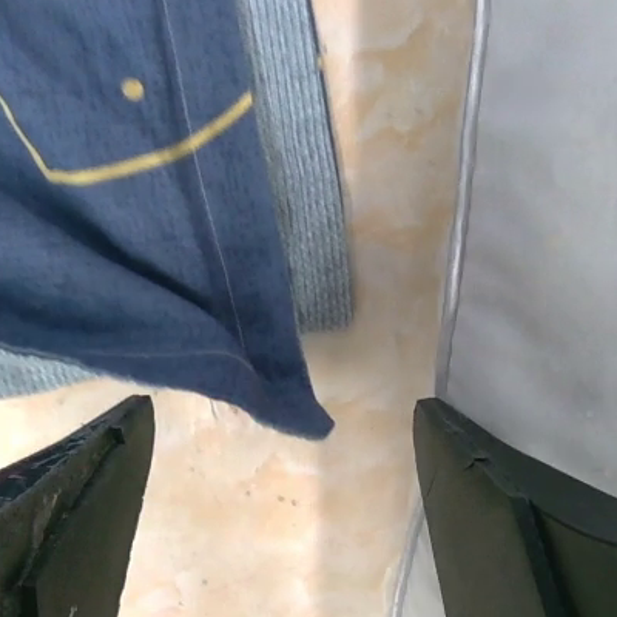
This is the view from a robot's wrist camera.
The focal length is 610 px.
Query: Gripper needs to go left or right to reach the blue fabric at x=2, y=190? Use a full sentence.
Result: In the photo, the blue fabric at x=2, y=190 is found to the left of the gripper.
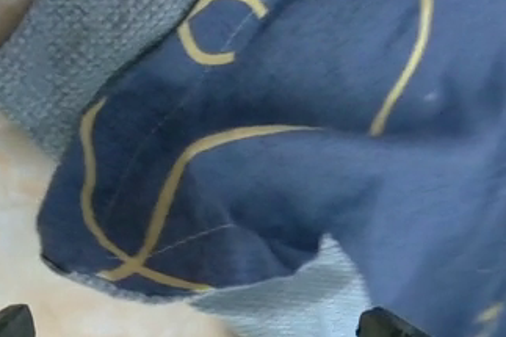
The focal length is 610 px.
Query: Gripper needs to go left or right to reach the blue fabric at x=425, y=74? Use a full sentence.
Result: In the photo, the blue fabric at x=425, y=74 is found to the right of the gripper.
